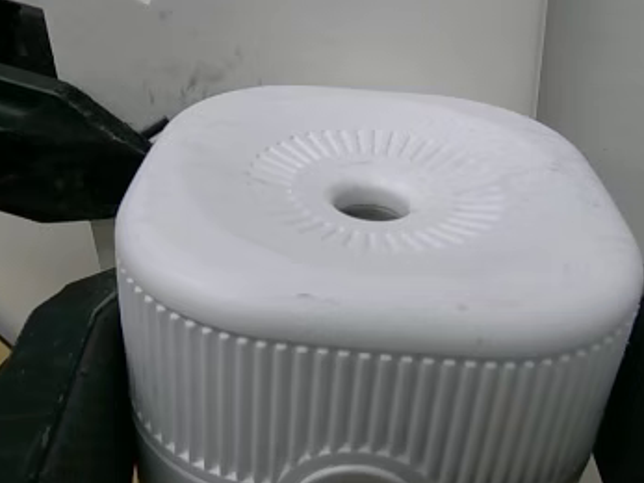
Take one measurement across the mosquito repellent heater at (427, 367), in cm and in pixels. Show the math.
Physical size ≈ 5.1 cm
Edge pixels: (128, 367), (618, 367)
Size in pixels = 618 - 128 = 490 px
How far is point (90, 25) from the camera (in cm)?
12.7
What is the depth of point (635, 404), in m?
0.080
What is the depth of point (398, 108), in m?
0.105
